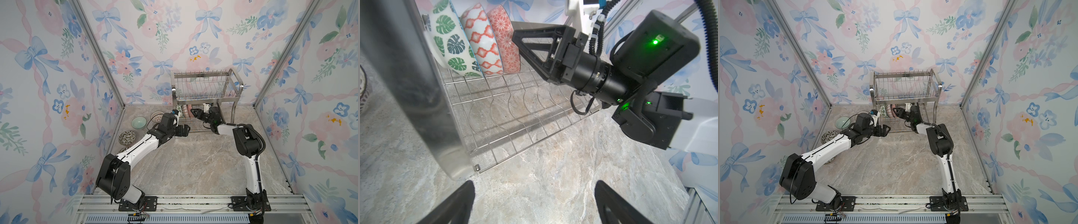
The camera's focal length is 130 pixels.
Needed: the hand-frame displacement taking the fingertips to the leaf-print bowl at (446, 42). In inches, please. 4.8 to the left, 3.7 up and 5.4 forward
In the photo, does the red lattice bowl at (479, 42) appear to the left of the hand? Yes
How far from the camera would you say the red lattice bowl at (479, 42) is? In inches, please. 7.7
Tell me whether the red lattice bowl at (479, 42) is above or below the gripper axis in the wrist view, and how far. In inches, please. 3.7 up
